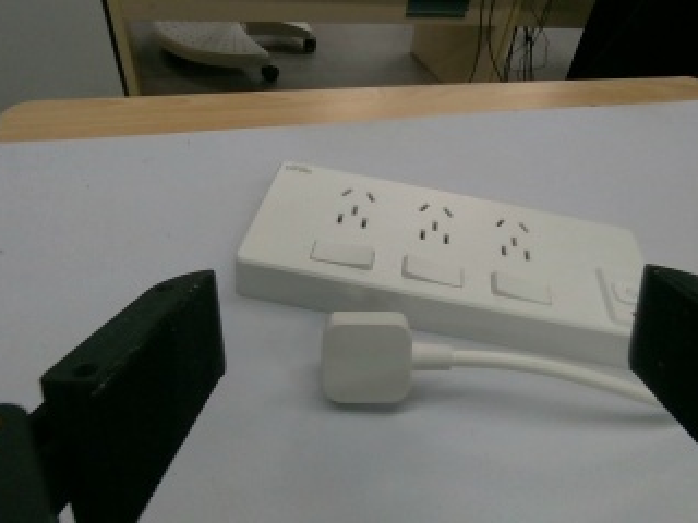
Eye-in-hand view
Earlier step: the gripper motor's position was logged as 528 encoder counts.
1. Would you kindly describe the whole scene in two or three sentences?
A white power strip with several sockets and switches lies on a pale surface, with a white plug and its cable in front of it. Two dark gripper fingers reach in from the left and right edges. In the background there is a wooden edge, part of a chair base on casters, and some hanging dark cables.
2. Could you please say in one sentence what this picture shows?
A robot gripper's dark fingers frame a white power strip and a white plug with a cable, all on a pale tabletop.
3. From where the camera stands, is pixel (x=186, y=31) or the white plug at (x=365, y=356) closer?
white plug at (x=365, y=356)
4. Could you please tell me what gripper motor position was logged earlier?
The gripper motor's position was logged as 528 encoder counts.
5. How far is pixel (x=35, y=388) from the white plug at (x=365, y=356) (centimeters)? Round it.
13
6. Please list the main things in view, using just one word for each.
Plug, cable, powerboard, gripper, table, chair
